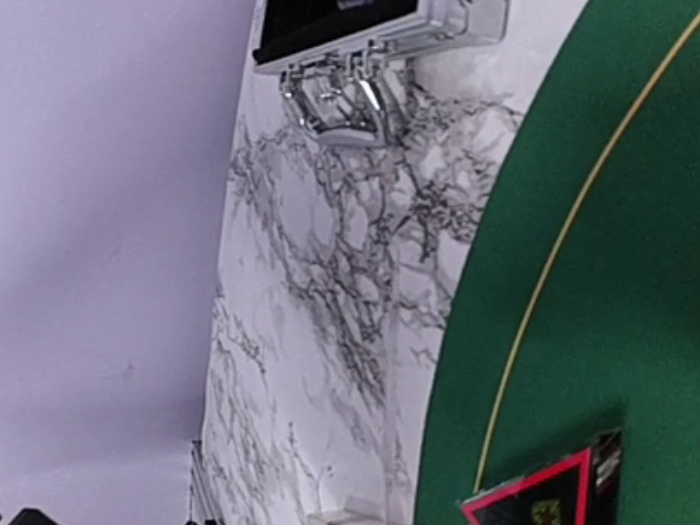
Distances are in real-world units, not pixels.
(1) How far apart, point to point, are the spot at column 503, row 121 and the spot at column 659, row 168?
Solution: 2.7 inches
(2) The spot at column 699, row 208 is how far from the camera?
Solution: 4.7 inches
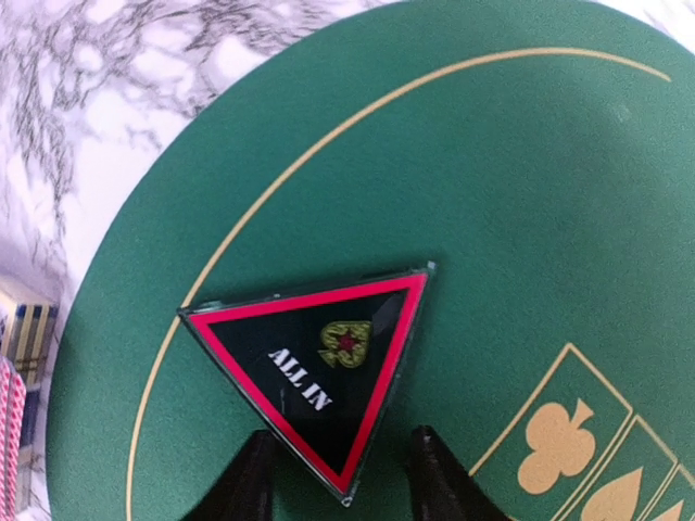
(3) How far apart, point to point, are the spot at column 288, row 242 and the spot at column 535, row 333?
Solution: 3.1 inches
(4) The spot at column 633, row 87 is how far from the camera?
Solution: 4.5 inches
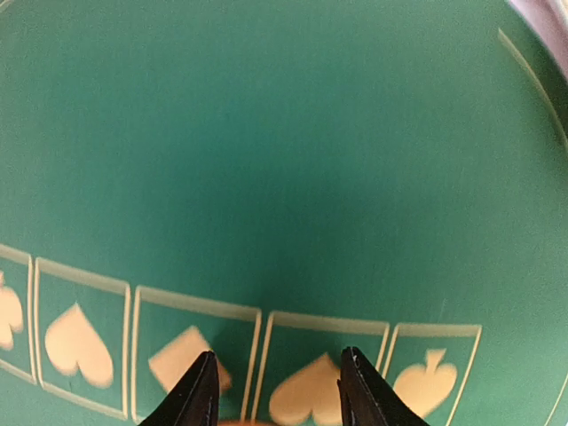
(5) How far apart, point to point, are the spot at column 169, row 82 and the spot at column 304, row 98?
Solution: 1.9 inches
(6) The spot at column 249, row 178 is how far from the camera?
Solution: 3.8 inches
